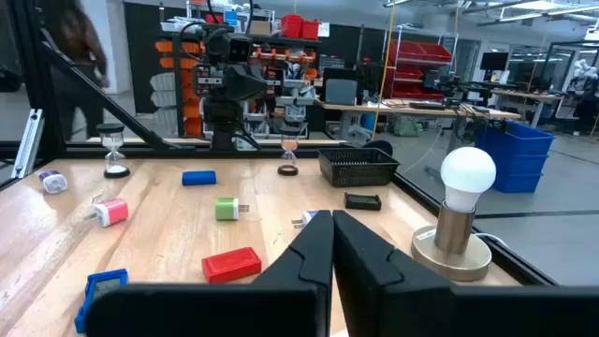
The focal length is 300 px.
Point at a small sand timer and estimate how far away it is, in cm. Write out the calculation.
Pixel: (110, 130)
Endpoints: (110, 123), (116, 176)
Size in pixels = sqrt((116 - 110)^2 + (176 - 123)^2) = 53 px
Physical size: about 10.3 cm
Distance = focal length * physical size / size in pixels = 300 * 10.3 / 53 = 58.3 cm
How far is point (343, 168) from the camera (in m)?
0.601
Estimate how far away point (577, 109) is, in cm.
498.4
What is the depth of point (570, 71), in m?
4.855
